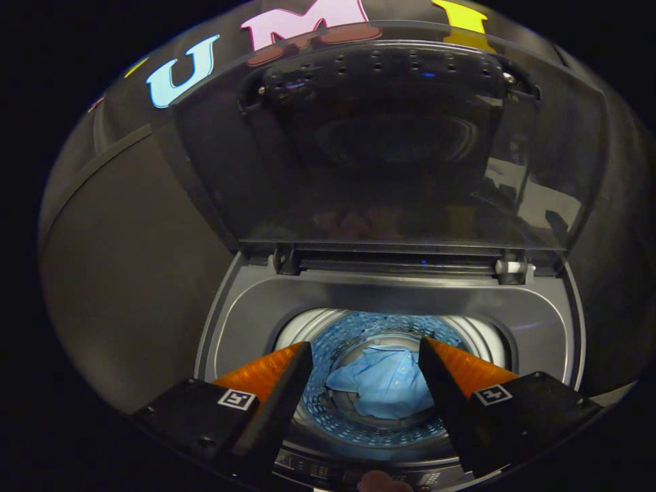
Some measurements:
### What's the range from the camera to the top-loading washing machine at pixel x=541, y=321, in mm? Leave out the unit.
133

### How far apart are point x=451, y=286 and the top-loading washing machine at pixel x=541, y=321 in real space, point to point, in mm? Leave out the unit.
115

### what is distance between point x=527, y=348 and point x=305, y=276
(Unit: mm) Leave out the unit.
260

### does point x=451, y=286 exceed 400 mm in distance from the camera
no

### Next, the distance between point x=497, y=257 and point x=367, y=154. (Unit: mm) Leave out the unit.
171

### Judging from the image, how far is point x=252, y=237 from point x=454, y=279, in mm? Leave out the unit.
220

